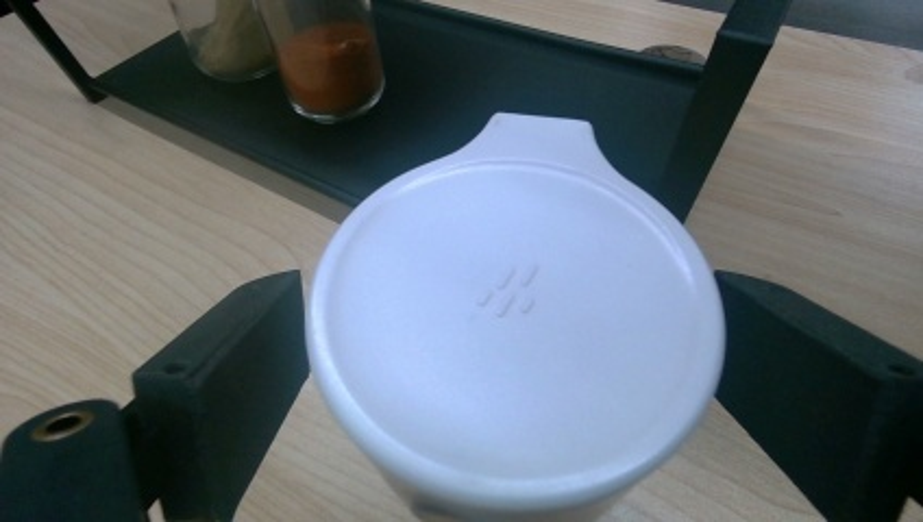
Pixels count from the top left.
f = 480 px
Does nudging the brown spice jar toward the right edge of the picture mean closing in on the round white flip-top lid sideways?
yes
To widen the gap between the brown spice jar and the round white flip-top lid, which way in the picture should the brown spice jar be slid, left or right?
left
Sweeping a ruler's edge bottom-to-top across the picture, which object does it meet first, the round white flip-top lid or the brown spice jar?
the round white flip-top lid
